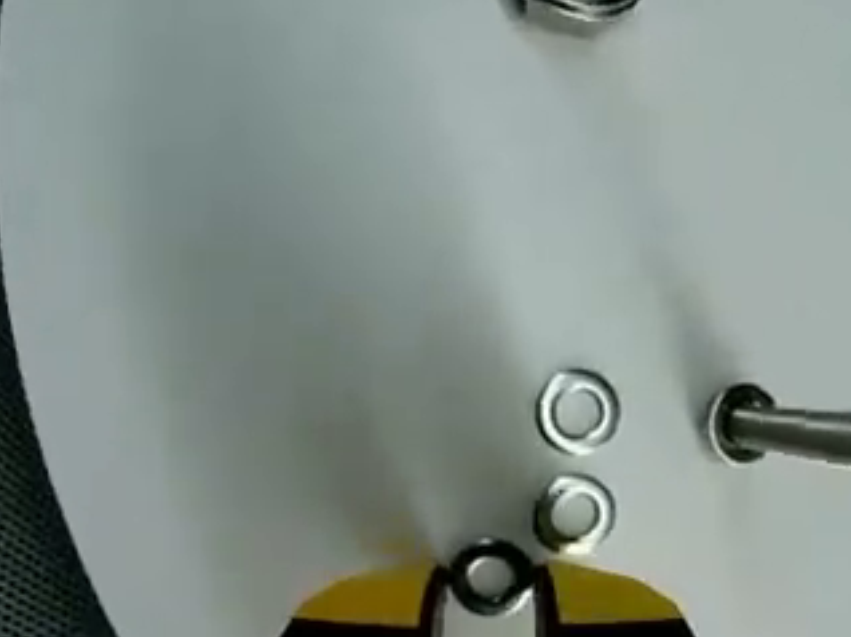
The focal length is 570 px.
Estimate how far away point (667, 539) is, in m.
0.12
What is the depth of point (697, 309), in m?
0.13
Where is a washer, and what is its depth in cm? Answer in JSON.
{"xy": [571, 384], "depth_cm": 12.5}
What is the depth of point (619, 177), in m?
0.13
